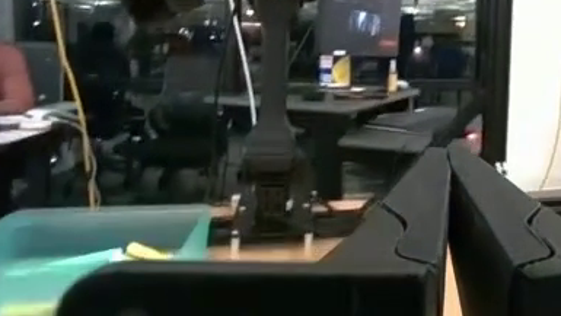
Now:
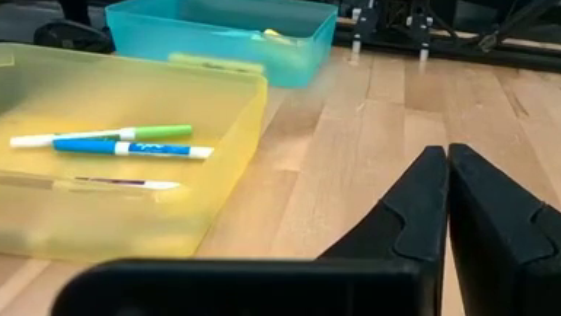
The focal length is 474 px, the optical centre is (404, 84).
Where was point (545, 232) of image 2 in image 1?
on the gripper
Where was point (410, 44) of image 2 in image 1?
[291, 231]
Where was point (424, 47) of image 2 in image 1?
[308, 230]
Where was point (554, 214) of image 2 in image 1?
on the gripper
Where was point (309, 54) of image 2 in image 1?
hidden
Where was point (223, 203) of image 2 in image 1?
out of view
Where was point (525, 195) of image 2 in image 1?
on the gripper
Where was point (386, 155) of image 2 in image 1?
out of view
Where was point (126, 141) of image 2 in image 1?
out of view
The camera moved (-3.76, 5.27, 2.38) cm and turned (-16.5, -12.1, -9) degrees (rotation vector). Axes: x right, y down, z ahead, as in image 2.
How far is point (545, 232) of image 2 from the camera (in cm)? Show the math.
Same point in image 1: it moves with the camera, so can't triangulate
Depth by eye ≈ 6.4 cm
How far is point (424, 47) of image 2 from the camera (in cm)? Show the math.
Same point in image 1: (308, 230)
Lens distortion: small
With the camera's turn undone = (308, 230) rotated by (16.5, 12.1, 9) degrees = (402, 80)
Shift in y = 80 - 47 = 33 px
Pixels from centre = 80 - 84 = -4 px
Depth = (focal length * move down - pixels from centre * move ahead) / shift = (474 * 5.27 - (-4) * 2.38) / 33 = (2497.98 - (-9.52)) / 33 = 2507.5 / 33 = 76.0 cm
